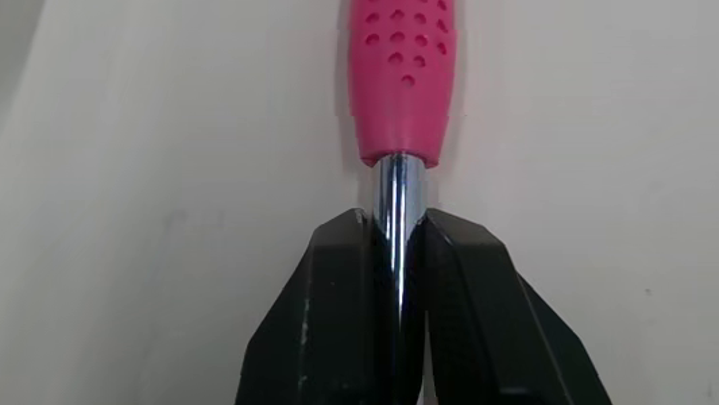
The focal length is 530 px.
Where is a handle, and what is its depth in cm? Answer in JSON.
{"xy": [404, 38], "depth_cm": 9.8}
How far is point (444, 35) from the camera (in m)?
0.101
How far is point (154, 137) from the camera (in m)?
0.105
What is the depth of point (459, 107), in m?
0.108
